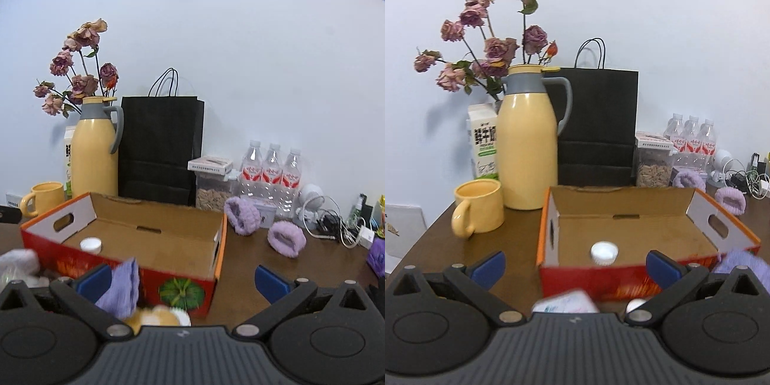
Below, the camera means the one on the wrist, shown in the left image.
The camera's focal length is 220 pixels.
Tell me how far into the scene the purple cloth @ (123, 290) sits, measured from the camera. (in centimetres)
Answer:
around 17.6 centimetres
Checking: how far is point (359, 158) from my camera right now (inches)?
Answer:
around 22.5 inches
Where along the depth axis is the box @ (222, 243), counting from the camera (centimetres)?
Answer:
around 31.9 centimetres
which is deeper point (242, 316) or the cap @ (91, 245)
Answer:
the cap @ (91, 245)
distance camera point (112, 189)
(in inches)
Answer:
around 23.2 inches
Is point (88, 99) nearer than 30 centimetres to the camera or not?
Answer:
no
